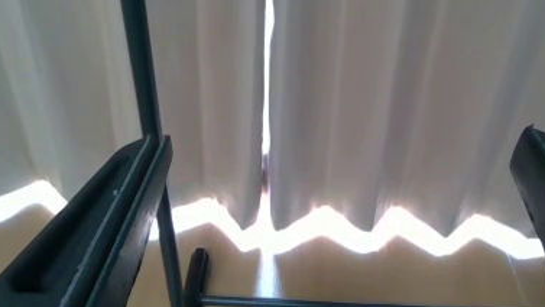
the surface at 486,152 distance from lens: 896 millimeters
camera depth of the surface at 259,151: 946 millimeters
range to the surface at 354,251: 987 millimeters
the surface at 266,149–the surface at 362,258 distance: 303 millimeters
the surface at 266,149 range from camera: 960 millimeters
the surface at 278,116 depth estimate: 887 millimeters
